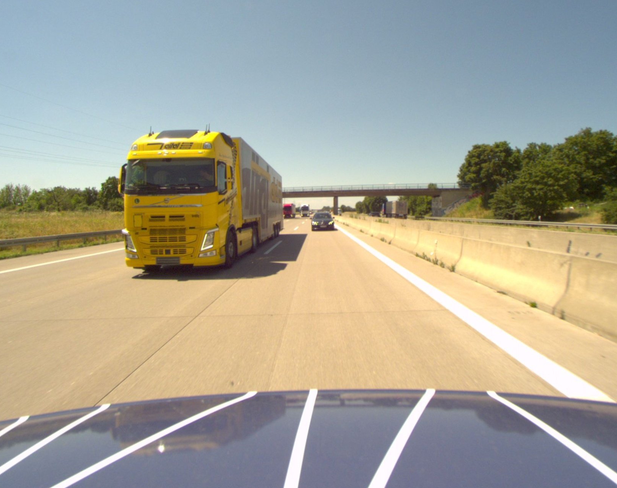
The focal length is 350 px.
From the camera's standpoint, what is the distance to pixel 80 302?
22.9ft

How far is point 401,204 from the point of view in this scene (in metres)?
68.4

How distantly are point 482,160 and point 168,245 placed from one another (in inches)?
2550

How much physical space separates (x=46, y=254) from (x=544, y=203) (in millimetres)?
51089

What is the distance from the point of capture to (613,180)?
54.1 m

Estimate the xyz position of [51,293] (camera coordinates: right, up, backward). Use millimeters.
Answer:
(-5684, -1080, -7853)

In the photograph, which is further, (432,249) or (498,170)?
(498,170)

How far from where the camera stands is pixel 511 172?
190ft

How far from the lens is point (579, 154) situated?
58.7m

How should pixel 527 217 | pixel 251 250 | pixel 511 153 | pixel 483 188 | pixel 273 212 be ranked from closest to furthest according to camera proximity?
pixel 251 250
pixel 273 212
pixel 527 217
pixel 511 153
pixel 483 188

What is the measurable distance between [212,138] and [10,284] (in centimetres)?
646

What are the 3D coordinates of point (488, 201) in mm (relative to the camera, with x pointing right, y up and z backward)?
(32686, 7725, -61899)

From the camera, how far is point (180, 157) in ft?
27.8

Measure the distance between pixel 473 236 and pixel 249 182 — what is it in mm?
8340

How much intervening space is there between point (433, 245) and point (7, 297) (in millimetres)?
10505

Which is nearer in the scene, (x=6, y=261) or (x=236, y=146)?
(x=236, y=146)

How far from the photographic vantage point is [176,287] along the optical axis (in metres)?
8.10

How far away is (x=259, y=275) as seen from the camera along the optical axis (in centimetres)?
924

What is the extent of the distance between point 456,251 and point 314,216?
2055 centimetres

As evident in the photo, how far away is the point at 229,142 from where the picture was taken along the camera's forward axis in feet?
33.8

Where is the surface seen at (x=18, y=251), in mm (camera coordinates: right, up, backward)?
(-13004, -280, -15813)

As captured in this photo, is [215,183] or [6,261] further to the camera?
[6,261]

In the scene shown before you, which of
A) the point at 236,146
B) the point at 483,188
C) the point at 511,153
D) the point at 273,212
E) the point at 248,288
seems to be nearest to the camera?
the point at 248,288
